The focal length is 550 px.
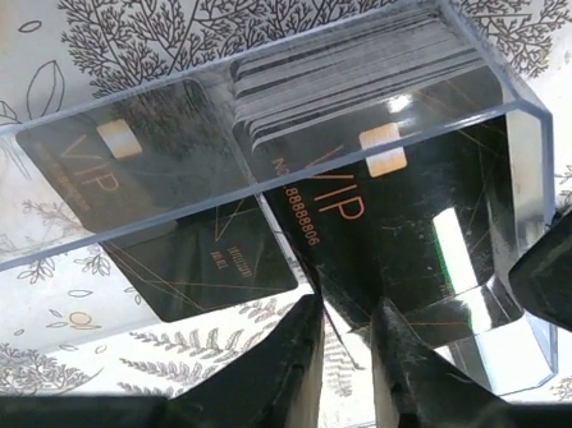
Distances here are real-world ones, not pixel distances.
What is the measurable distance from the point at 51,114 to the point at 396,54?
0.094 meters

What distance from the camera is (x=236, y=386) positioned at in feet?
0.274

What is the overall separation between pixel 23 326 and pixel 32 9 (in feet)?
0.406

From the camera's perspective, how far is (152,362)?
9.25 inches

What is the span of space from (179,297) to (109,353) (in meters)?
0.049

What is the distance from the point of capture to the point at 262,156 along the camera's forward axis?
0.391ft

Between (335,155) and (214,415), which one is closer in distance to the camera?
(214,415)

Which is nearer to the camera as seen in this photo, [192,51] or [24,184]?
[192,51]

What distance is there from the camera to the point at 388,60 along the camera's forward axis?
12.4cm

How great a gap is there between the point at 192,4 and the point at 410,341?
97mm

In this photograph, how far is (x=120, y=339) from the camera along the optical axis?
0.224 m

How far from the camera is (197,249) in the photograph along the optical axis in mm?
187

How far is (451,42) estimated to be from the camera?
12.1 cm

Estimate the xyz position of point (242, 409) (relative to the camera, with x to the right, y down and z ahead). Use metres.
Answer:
(-0.006, 0.026, 0.072)

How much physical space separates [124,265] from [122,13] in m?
0.086

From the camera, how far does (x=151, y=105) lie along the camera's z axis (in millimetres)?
153

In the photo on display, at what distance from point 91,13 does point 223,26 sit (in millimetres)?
32

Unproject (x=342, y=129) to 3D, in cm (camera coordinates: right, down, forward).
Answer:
(1.2, -1.7, 11.4)

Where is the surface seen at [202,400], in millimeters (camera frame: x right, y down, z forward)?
(-11, 26, 77)

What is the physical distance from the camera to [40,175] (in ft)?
0.558

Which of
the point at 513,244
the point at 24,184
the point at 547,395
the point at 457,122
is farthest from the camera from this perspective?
the point at 547,395

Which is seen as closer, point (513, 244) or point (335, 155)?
point (335, 155)

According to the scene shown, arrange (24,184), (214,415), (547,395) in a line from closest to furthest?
(214,415) → (24,184) → (547,395)
